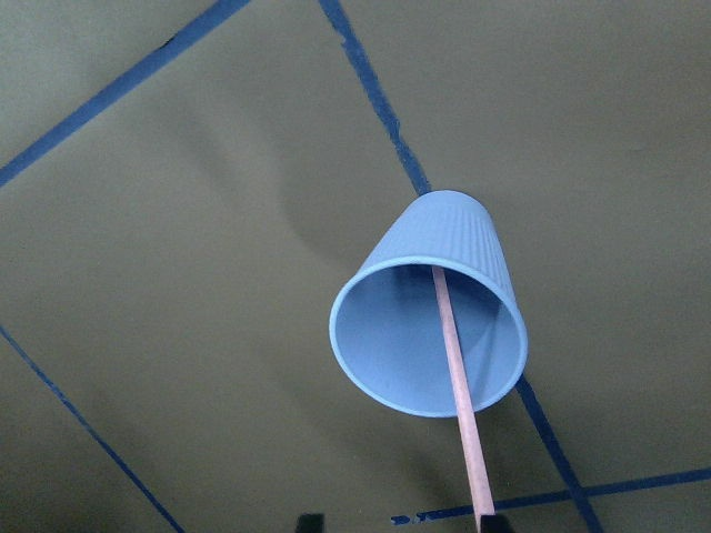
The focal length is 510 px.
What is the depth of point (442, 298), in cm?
24.3
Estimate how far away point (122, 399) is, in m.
0.454
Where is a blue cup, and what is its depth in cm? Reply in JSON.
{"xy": [386, 327], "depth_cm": 25.9}
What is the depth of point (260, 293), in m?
0.359
